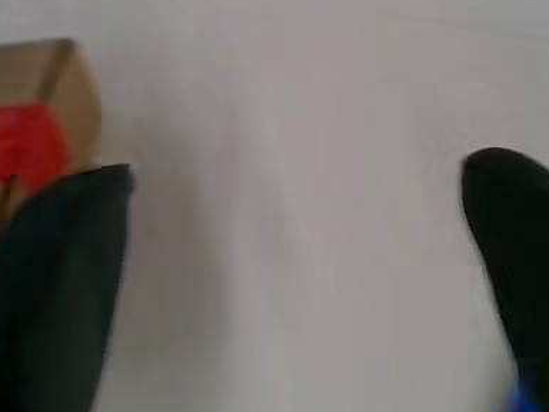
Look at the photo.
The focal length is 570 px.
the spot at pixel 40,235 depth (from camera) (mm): 70
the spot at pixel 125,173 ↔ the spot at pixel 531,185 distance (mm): 63
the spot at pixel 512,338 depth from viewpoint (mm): 85
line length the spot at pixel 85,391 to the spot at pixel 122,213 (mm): 30
